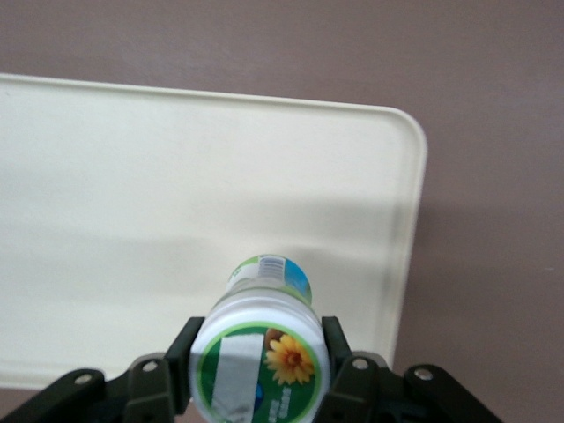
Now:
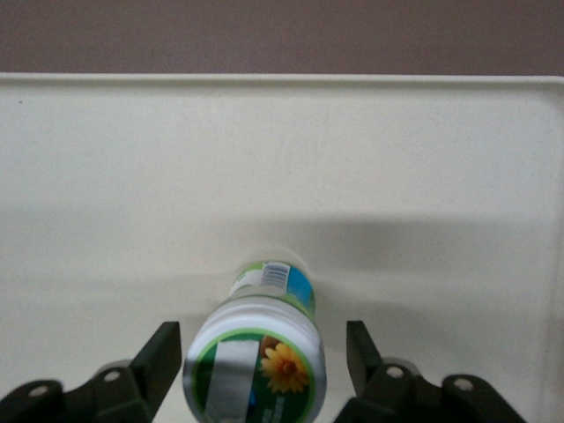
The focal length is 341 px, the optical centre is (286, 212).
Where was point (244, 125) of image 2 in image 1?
[177, 124]
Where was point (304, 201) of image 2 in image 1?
[219, 182]
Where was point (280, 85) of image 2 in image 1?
[204, 97]
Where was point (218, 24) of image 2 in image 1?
[159, 47]
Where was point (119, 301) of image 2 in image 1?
[82, 247]
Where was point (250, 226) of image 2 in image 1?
[180, 197]
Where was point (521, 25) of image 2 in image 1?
[376, 66]
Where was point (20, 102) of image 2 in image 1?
[6, 93]
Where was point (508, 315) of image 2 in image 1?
[360, 270]
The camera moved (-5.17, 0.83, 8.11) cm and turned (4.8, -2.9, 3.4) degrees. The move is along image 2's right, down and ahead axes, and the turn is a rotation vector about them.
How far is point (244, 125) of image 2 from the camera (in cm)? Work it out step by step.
Match in image 1: (177, 124)
Lens distortion: small
With the camera's turn undone = (177, 124) rotated by (-4.8, 2.9, -3.4) degrees = (193, 161)
Shift in x = 193 - 244 = -51 px
Pixels from centre = 193 - 286 = -93 px
Depth = (focal length * move right - pixels from centre * move ahead) / shift = (341 * (-5.17) - (-93) * 8.11) / (-51) = (-1762.97 - (-754.23)) / (-51) = -1008.74 / (-51) = 19.8 cm
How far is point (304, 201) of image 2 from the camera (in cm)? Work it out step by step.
Match in image 1: (219, 182)
Lens distortion: small
With the camera's turn undone = (219, 182) rotated by (-4.8, 2.9, -3.4) degrees = (236, 214)
Shift in x = 236 - 304 = -68 px
Pixels from centre = 236 - 286 = -50 px
Depth = (focal length * move right - pixels from centre * move ahead) / shift = (341 * (-5.17) - (-50) * 8.11) / (-68) = (-1762.97 - (-405.5)) / (-68) = -1357.47 / (-68) = 20.0 cm
